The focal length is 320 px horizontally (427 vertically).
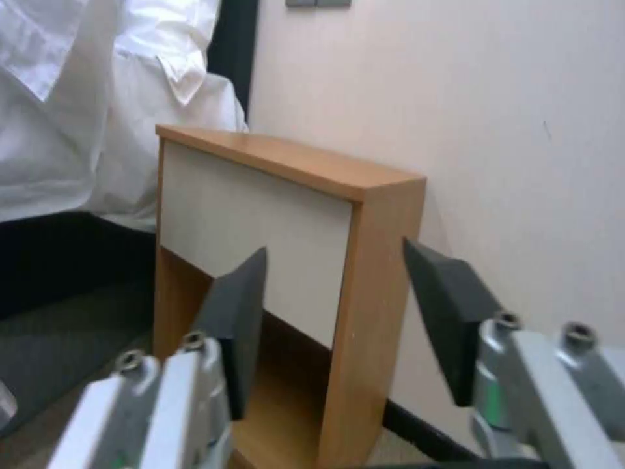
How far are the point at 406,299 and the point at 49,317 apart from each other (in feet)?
2.203

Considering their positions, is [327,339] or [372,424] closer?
[327,339]

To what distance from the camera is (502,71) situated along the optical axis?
1.804 feet

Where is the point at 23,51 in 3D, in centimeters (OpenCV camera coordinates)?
(-30.3, -14.4, 32.9)

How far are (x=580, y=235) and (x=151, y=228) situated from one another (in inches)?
29.91

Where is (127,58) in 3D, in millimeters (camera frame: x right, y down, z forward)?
(-333, -238, 563)

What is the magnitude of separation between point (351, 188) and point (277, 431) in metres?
0.389

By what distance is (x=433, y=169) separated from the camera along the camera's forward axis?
629 mm

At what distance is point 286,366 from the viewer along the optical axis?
2.371 feet

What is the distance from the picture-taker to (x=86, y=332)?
0.634 meters

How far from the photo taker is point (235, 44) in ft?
2.618

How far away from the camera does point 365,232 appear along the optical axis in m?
0.389

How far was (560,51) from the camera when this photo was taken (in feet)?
1.660

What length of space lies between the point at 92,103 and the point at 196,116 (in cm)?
30.6

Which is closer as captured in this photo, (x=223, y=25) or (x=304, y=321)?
(x=304, y=321)

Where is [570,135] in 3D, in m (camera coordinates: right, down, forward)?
(0.417, -0.122, 0.511)

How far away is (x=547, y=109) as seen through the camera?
0.523 metres

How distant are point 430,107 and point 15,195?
0.669 metres

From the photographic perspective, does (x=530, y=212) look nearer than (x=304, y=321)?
No

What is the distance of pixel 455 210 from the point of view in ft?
2.021

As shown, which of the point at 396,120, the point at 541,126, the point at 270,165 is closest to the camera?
the point at 270,165

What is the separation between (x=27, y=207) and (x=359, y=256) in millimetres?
447

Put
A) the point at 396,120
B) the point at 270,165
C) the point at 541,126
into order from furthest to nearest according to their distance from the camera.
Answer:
the point at 396,120
the point at 541,126
the point at 270,165
